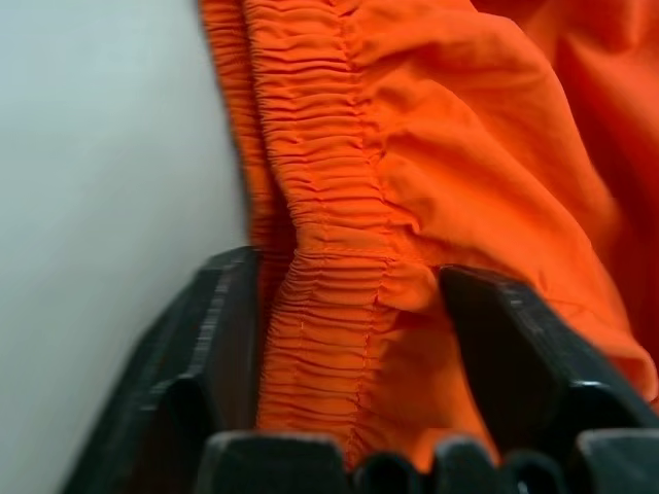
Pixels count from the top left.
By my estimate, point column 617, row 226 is 129 millimeters from the camera.
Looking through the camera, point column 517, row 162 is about 110 millimeters away.
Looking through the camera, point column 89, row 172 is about 77 millimeters away.
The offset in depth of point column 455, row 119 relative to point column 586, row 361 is 42 millimeters.
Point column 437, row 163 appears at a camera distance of 104 millimeters.
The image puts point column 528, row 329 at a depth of 68 millimeters.
